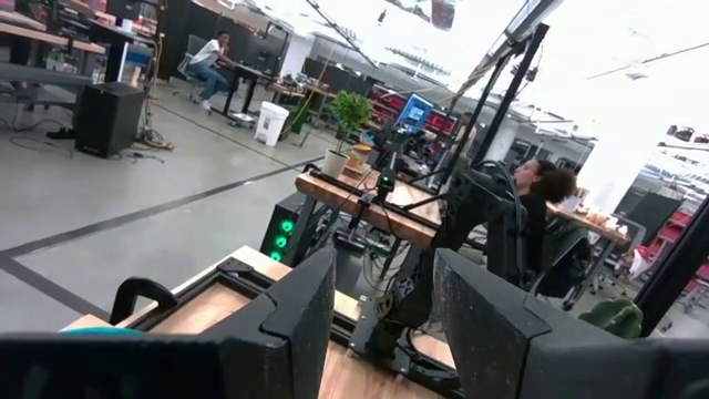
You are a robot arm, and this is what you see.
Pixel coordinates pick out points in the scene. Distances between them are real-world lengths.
- range the spot at pixel (520, 329) to the spot at pixel (582, 118): 18.0 ft
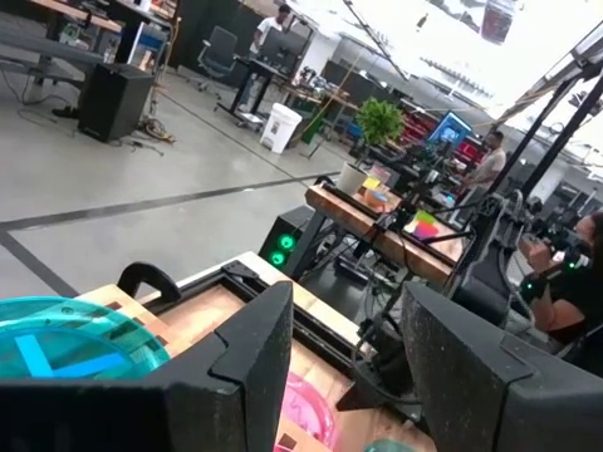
- range the spot at pixel (44, 152) to the spot at pixel (191, 240): 3.9 ft
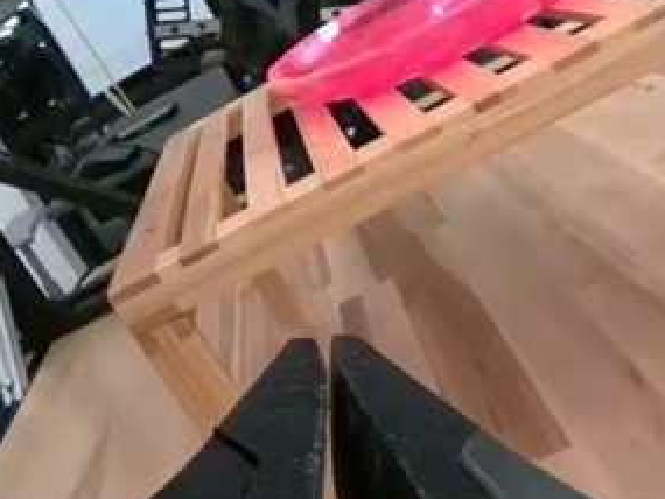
- range the spot at pixel (526, 173) to the spot at pixel (411, 490): 1.8 ft
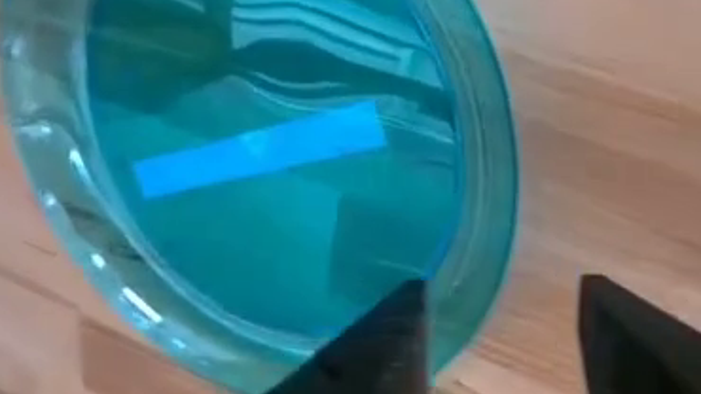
- range the spot at pixel (506, 192) to the spot at pixel (374, 6): 0.2 ft
